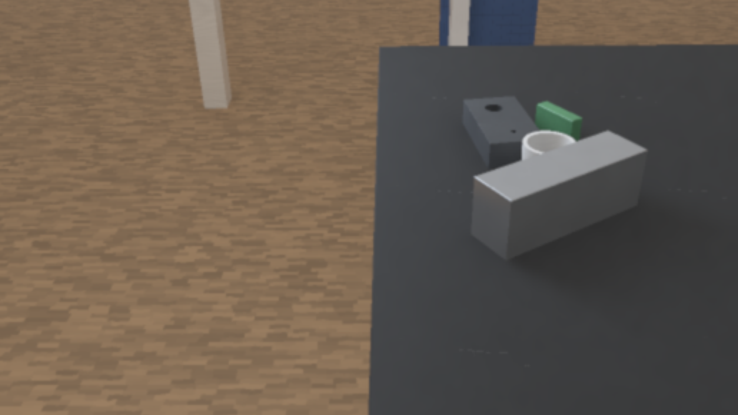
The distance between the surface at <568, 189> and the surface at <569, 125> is 212 mm.
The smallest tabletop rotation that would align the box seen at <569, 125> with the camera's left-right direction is 57 degrees.
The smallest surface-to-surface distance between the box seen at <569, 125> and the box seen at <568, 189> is 97 mm.
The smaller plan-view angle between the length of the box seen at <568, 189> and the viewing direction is 59 degrees.
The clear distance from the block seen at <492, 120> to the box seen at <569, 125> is 20 mm.
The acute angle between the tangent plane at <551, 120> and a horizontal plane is 89 degrees.
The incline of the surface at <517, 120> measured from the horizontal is 0 degrees.
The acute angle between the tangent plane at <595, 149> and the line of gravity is 90 degrees.
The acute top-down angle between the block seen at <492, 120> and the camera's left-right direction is 82 degrees.
